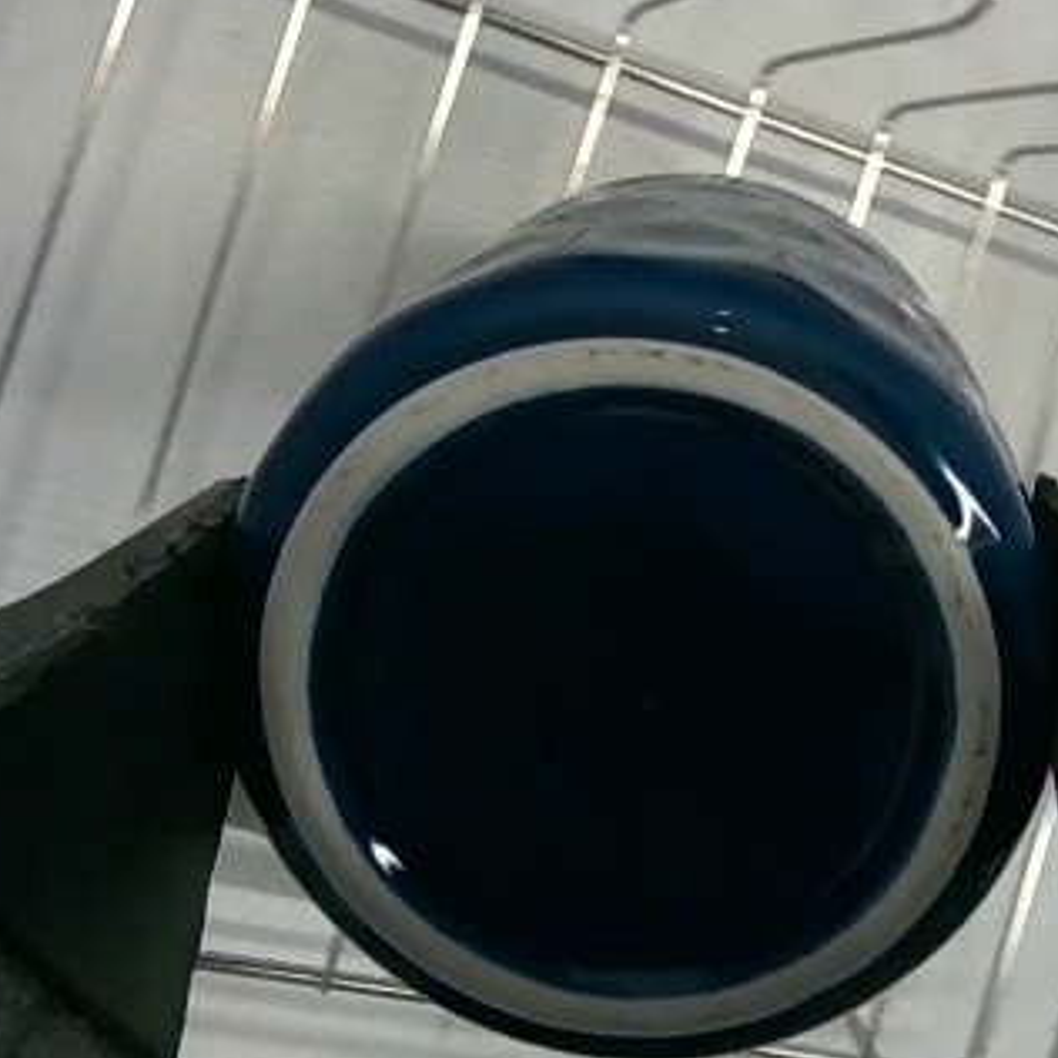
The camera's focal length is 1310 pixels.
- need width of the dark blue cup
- around 3.1 inches
